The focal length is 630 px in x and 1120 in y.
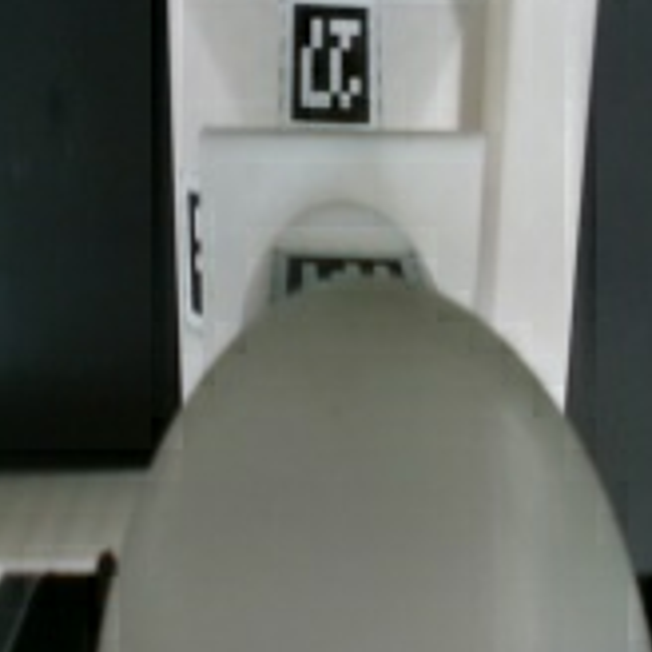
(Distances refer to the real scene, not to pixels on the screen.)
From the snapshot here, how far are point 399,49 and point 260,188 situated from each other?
2.36 inches

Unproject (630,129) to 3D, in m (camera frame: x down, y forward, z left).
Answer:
(-0.034, 0.192, -0.092)

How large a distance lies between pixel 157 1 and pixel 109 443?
3.13 inches

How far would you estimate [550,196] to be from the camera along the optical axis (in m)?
0.162

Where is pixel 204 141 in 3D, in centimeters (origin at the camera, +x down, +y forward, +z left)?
(-2.1, 12.4, 2.4)

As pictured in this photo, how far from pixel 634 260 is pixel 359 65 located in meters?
0.098

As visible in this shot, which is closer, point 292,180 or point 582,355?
point 292,180

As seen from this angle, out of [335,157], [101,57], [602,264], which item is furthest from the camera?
[602,264]

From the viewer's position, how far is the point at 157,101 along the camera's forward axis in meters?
0.182

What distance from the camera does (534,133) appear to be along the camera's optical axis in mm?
158

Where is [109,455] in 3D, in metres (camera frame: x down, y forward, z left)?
(0.023, 0.201, 0.069)

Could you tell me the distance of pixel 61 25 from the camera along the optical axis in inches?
6.96

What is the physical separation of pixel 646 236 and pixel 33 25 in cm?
18.7

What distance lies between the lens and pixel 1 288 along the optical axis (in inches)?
7.46

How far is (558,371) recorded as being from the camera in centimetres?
17.1

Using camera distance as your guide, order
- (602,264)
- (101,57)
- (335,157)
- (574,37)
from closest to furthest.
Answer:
1. (335,157)
2. (574,37)
3. (101,57)
4. (602,264)

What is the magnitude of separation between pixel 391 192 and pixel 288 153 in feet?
0.070

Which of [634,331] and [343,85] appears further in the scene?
[634,331]

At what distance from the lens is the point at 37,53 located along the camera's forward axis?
0.583ft

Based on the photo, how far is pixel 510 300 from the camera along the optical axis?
16.7cm

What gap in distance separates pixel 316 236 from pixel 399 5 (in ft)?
0.205

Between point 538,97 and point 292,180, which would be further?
point 538,97

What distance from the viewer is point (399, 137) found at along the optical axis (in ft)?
0.411
